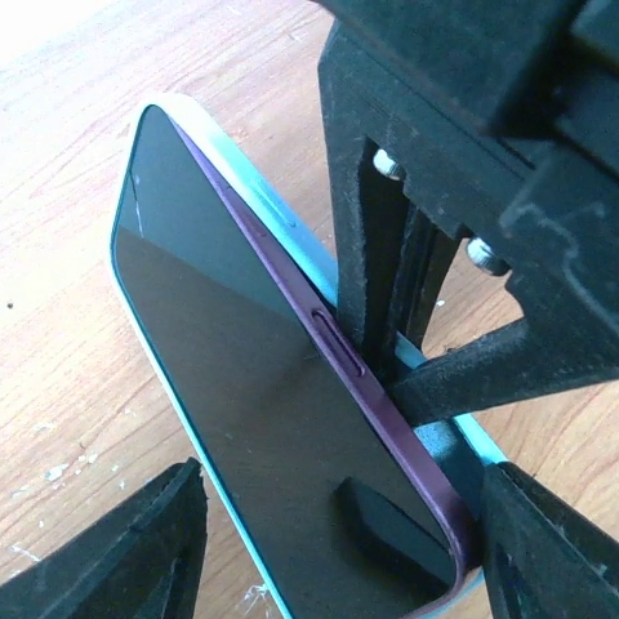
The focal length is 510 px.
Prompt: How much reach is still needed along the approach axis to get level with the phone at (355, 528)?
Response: Around 0.3 inches

